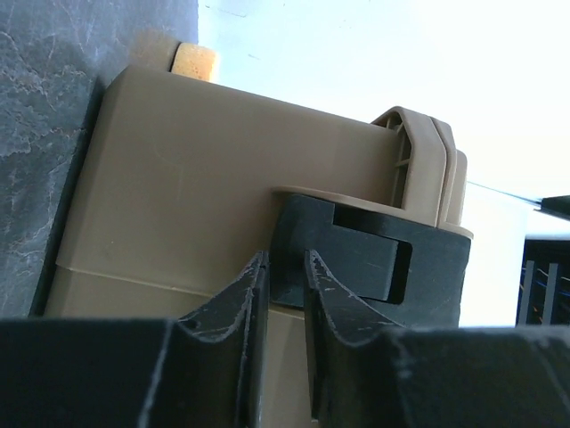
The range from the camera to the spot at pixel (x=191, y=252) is 165 millimeters.
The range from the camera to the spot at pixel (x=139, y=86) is 169 millimeters.
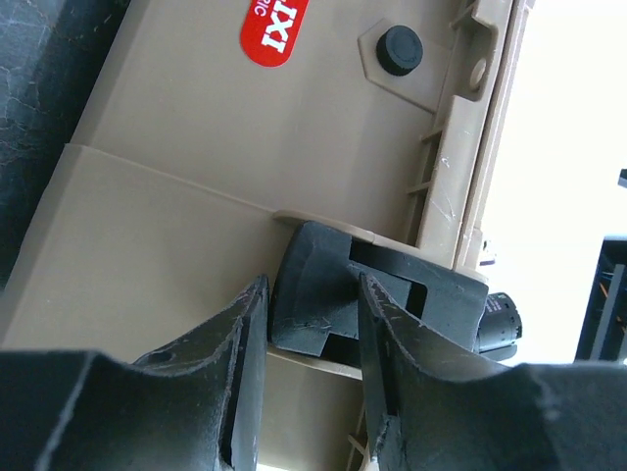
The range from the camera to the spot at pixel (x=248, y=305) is 111 millimeters.
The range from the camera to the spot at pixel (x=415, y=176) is 193 millimeters.
